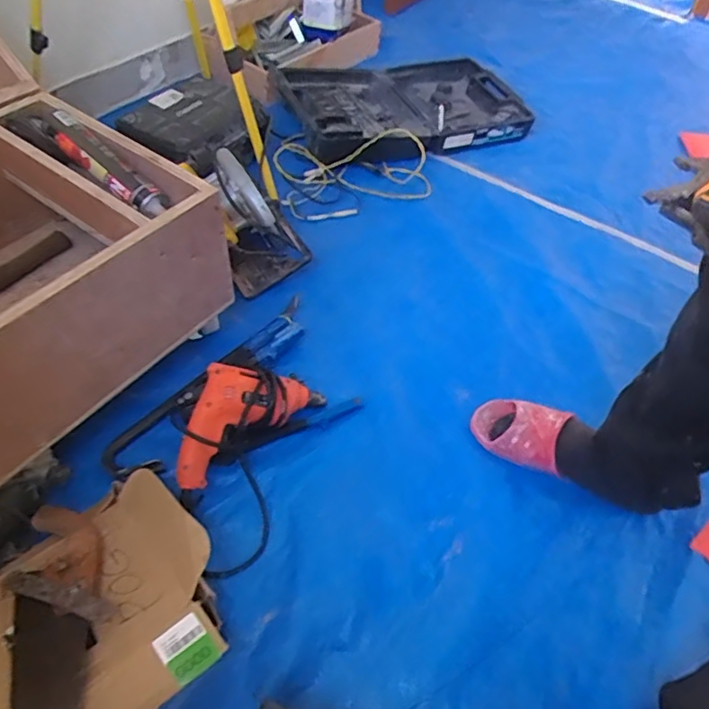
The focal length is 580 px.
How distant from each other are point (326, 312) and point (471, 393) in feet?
0.979

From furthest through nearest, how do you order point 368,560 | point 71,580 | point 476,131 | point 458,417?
1. point 476,131
2. point 458,417
3. point 368,560
4. point 71,580

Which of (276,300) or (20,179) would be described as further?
(276,300)

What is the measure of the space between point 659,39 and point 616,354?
1.380 m

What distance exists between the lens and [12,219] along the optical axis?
952 mm

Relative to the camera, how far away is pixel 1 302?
2.950 feet

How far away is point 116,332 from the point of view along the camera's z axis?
0.763 m

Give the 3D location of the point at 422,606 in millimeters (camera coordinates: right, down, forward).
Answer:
(89, 331, 762)

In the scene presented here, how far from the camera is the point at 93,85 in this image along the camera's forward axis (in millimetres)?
1326

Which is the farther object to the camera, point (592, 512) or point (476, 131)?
point (476, 131)

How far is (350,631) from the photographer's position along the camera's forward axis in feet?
2.406

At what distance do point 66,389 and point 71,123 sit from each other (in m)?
0.381

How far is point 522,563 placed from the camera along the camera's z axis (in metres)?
0.804

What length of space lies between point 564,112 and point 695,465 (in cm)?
109.6

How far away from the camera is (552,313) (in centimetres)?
110.8

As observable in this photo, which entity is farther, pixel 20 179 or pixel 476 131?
pixel 476 131

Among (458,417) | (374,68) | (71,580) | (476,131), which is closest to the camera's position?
(71,580)

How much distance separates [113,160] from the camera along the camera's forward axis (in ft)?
2.681

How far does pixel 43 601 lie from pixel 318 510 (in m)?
0.355

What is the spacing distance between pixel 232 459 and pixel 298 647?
27.3 cm

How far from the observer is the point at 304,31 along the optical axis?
1.456 m

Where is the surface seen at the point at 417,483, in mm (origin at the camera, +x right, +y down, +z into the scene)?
(95, 196, 883)

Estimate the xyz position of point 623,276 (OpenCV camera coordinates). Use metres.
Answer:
(0.539, -0.156, 1.167)
